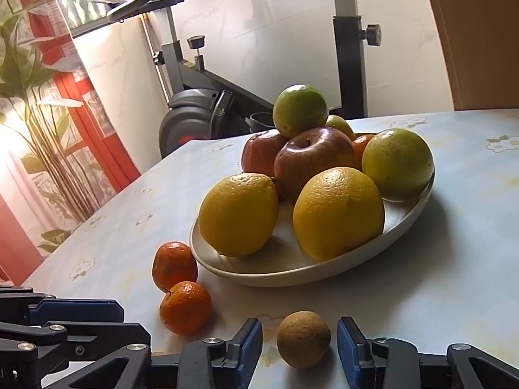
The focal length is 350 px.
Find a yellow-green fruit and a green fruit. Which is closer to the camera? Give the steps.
Yellow-green fruit: at (239, 213), depth ≈ 22.4 cm
Green fruit: at (301, 108), depth ≈ 25.8 cm
Compare the depths: 22.4 < 25.8
Answer: yellow-green fruit
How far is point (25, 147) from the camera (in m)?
0.629
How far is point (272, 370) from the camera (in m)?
0.173
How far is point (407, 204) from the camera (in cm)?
21.9
